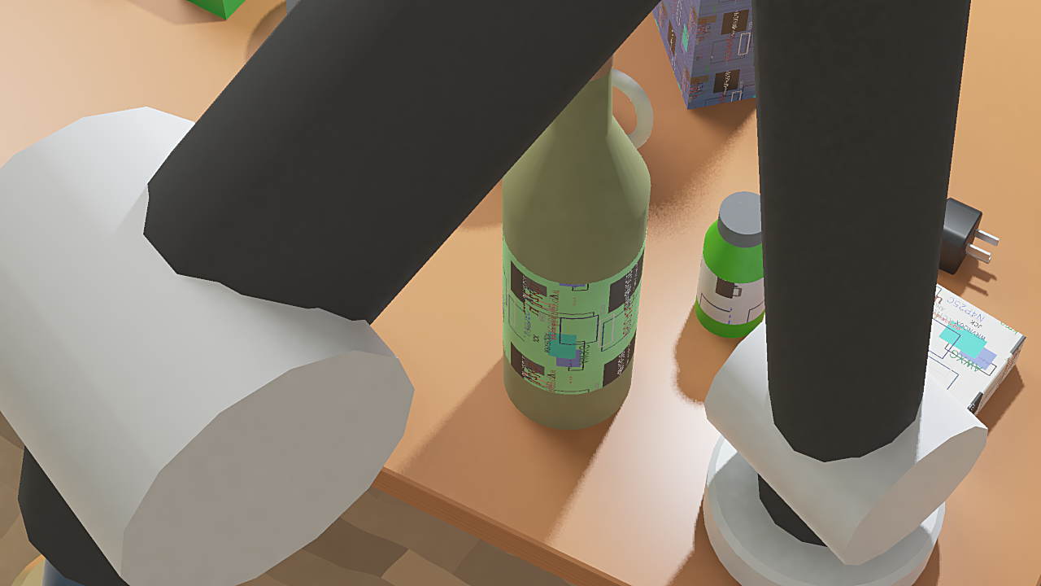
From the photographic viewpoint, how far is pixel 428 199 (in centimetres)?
54.0

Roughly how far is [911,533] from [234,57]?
1.777 ft

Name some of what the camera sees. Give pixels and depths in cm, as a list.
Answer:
- plug [962, 236]: 117.1 cm

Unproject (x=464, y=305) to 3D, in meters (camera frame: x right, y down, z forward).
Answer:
(-0.034, 0.008, 1.186)

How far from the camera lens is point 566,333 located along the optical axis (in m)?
1.053

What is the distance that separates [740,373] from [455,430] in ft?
0.670

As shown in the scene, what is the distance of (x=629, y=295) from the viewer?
104.9 centimetres

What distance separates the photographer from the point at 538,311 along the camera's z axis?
3.424 feet

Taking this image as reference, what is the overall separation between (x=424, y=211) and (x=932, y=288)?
0.379 meters

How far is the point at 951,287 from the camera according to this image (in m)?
1.195

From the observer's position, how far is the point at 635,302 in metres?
1.067

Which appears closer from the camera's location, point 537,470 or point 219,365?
point 219,365

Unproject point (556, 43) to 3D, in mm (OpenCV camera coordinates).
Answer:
(10, -67, 526)

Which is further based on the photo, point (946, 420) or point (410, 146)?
point (946, 420)

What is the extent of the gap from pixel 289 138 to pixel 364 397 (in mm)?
80

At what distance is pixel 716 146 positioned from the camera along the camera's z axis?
1.255 metres

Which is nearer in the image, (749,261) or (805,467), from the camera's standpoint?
(805,467)

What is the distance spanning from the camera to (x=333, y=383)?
1.784ft
